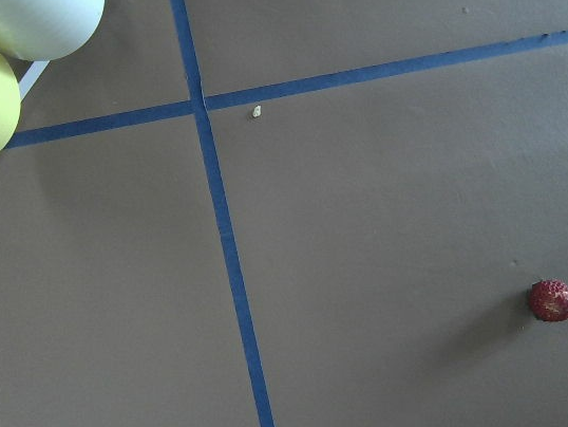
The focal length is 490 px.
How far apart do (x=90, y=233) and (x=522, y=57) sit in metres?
0.339

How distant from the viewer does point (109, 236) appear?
0.340m

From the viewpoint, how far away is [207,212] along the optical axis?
34.7cm

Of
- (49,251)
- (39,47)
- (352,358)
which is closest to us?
(39,47)

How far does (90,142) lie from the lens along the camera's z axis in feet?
1.110

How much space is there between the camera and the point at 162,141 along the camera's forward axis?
0.343 m

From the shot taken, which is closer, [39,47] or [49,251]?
[39,47]

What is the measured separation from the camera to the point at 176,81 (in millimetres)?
344

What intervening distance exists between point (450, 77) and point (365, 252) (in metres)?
0.142

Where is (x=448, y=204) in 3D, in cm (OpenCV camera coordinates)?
(12.1, -0.7, 36.4)

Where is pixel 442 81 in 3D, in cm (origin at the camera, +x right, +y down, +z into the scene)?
(11.7, -9.7, 36.3)

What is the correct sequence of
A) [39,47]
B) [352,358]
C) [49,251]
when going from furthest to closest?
[352,358]
[49,251]
[39,47]

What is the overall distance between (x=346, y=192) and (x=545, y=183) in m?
0.152

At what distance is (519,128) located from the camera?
0.369m

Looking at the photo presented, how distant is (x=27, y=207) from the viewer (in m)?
0.334

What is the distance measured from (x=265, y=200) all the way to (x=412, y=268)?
0.119 m

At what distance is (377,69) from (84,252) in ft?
0.801

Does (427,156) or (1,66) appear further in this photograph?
(427,156)

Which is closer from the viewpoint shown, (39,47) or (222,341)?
(39,47)

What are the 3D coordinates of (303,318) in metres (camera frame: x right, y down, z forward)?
(0.014, 0.076, 0.354)

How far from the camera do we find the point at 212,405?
348 mm

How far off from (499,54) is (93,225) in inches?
12.58

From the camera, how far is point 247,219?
349 mm
